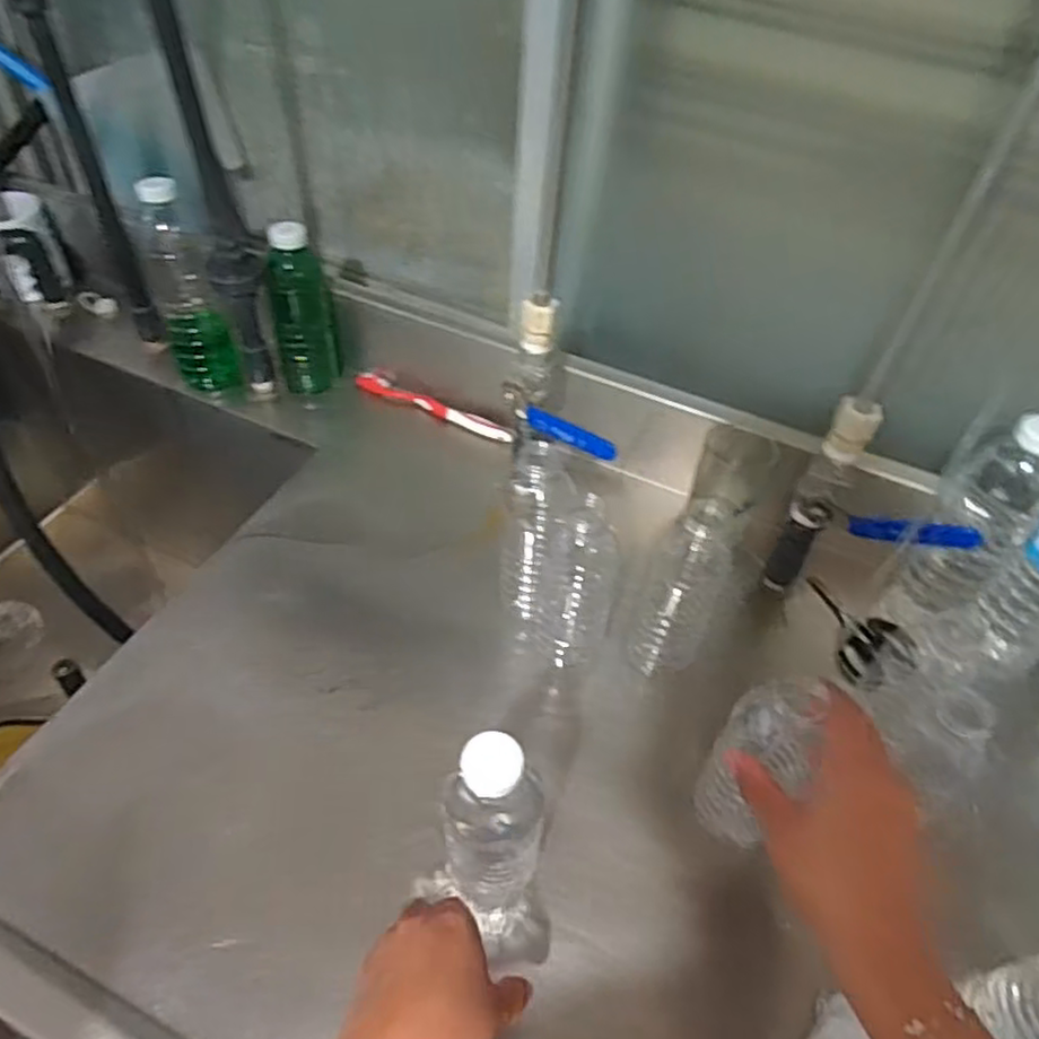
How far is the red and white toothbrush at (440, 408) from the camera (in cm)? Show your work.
Edge pixels: (355, 376), (512, 437)
True span parallel to the image plane ≈ 17.8 cm
Span in the image = √((512 − 355)² + (437 − 376)²) = 168 px
Focal length ≈ 780 px
Distance = focal length × true span ÷ span in the image = 780 × 17.8 ÷ 168 = 82.6 cm
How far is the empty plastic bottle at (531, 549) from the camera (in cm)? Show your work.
Edge pixels: (553, 443), (514, 642)
True span parallel to the image plane ≈ 16.2 cm
Span in the image = √((553 − 514)² + (642 − 443)²) = 203 px
Distance = focal length × true span ÷ span in the image = 780 × 16.2 ÷ 203 = 62.2 cm
